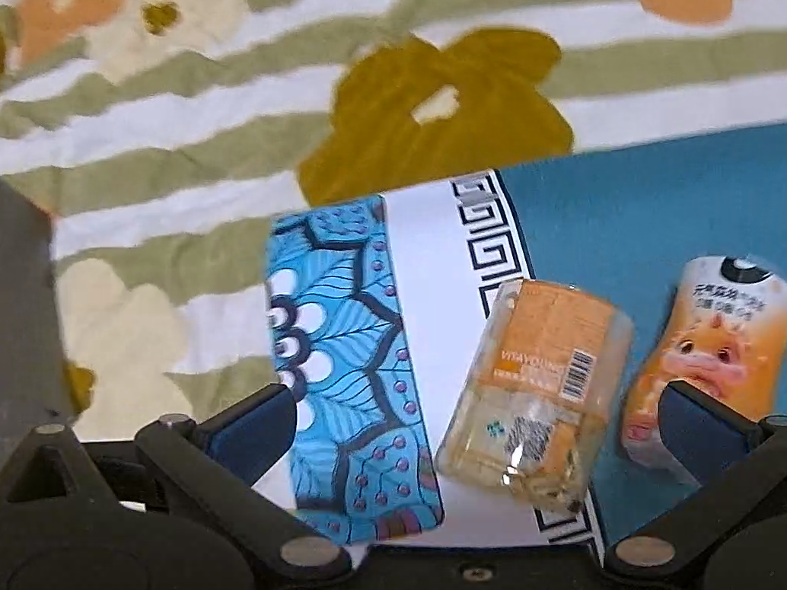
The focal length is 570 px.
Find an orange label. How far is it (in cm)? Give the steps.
Position in the image: (555, 336)
Endpoints: (532, 392), (569, 288)
Span in pixels = √((569 - 532)² + (392 - 288)²) = 110 px
Physical span ≈ 4.0 cm
Depth = focal length × physical span / span in pixels = 570 × 4.0 / 110 = 20.7 cm
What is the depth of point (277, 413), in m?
0.129
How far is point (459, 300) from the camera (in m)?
0.265
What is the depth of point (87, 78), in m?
0.591
